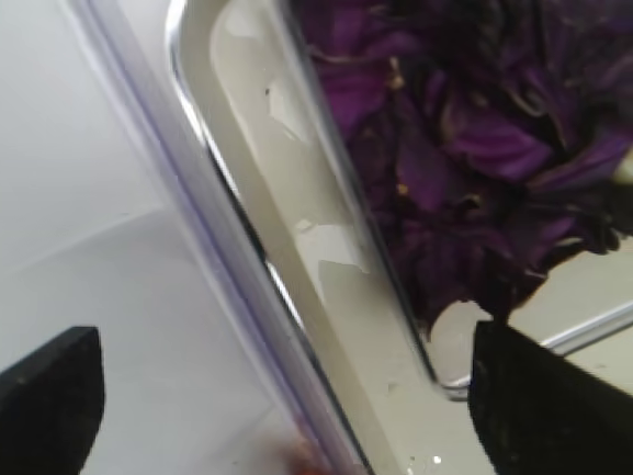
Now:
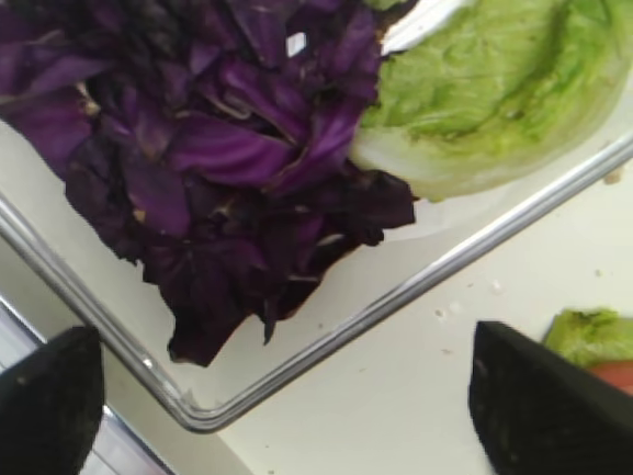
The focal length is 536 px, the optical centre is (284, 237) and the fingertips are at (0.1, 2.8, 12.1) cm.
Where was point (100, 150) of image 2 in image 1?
[390, 123]
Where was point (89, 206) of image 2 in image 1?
[370, 173]
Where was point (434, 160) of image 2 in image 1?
out of view
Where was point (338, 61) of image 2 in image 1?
[603, 81]
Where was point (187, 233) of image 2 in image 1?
[436, 213]
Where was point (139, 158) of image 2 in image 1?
[417, 137]
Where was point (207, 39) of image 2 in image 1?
[517, 39]
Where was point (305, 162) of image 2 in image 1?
[578, 167]
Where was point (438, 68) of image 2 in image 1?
out of view
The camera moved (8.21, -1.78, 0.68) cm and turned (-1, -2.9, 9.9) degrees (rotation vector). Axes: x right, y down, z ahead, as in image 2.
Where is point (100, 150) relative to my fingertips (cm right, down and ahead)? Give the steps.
Match in image 1: (390, 123)
Lens distortion: small
Corrected for the turn = (390, 123) rotated by (1, 2.9, -9.9) degrees = (396, 93)
Disparity in x = 396 - 100 = 296 px
Pixels from centre = 396 - 284 = 112 px
Depth = (focal length · move right - pixels from centre · move ahead) / disparity = (536 · 8.21 - 112 · 0.68) / 296 = (4400.56 - 76.16) / 296 = 4324.4 / 296 = 14.6 cm
Right of the camera = (x - centre x) · depth / focal length = (100 - 284) · 14.6 / 536 = -5.0 cm
Down from the camera = (y - centre y) · depth / focal length = (150 - 237) · 14.6 / 536 = -2.4 cm
Offset = (right, down, depth) - fingertips = (-5.0, -2.4, 14.6) - (0.1, 2.8, 12.1) = (-5.1, -5.2, 2.5) cm
Is that point where the fingertips would close? no
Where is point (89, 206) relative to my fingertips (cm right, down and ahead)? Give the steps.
Match in image 1: (370, 173)
Lens distortion: small
Corrected for the turn = (370, 173) rotated by (1, 2.9, -9.9) degrees = (385, 147)
Disparity in x = 385 - 89 = 296 px
Pixels from centre = 385 - 284 = 101 px
Depth = (focal length · move right - pixels from centre · move ahead) / disparity = (536 · 8.21 - 101 · 0.68) / 296 = (4400.56 - 68.68) / 296 = 4331.88 / 296 = 14.6 cm
Right of the camera = (x - centre x) · depth / focal length = (89 - 284) · 14.6 / 536 = -5.3 cm
Down from the camera = (y - centre y) · depth / focal length = (206 - 237) · 14.6 / 536 = -0.8 cm
Offset = (right, down, depth) - fingertips = (-5.3, -0.8, 14.6) - (0.1, 2.8, 12.1) = (-5.4, -3.6, 2.5) cm
Is that point where the fingertips would close? no
